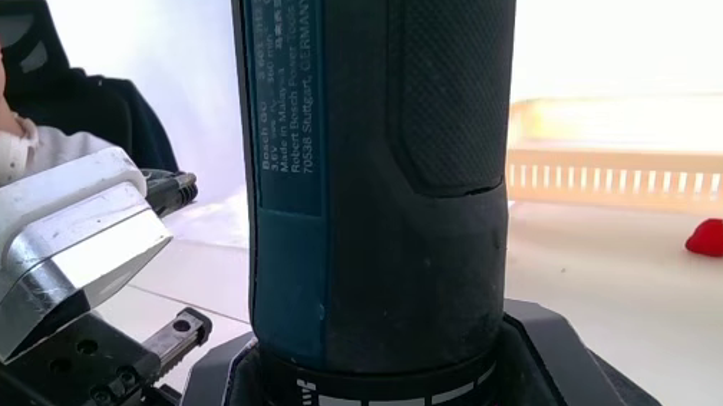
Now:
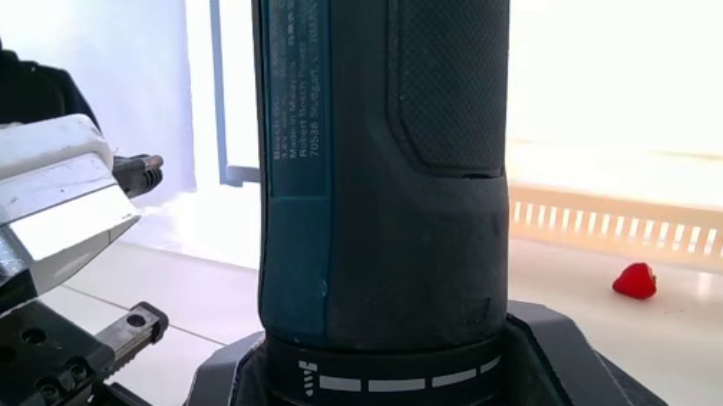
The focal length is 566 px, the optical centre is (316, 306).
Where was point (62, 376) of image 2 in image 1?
[113, 383]
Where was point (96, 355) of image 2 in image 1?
[143, 362]
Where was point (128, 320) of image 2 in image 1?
[174, 326]
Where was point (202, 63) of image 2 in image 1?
hidden
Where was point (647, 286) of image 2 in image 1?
out of view
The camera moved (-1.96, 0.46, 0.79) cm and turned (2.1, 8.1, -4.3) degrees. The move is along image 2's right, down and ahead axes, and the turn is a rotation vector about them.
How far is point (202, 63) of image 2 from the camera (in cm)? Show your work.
Match in image 1: hidden, so can't triangulate
Depth by eye ≈ 98.8 cm
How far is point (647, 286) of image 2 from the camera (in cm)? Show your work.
Match in image 1: out of view, so can't triangulate
Depth by eye ≈ 42.1 cm
